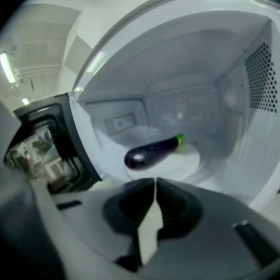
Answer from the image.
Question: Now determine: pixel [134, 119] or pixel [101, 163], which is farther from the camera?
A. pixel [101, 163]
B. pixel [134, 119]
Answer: B

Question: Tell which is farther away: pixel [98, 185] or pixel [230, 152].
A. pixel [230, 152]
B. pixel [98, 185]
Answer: B

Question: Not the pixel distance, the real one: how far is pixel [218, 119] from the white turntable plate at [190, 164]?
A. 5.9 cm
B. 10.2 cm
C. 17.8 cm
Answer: C

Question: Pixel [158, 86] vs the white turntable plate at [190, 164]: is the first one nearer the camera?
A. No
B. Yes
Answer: A

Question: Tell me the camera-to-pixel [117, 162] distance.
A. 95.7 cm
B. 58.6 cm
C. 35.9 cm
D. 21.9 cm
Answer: D

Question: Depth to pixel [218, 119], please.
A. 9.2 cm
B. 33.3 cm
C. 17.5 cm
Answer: C

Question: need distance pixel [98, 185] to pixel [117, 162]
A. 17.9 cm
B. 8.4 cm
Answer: B

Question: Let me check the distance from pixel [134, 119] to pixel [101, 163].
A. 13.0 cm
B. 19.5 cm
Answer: B

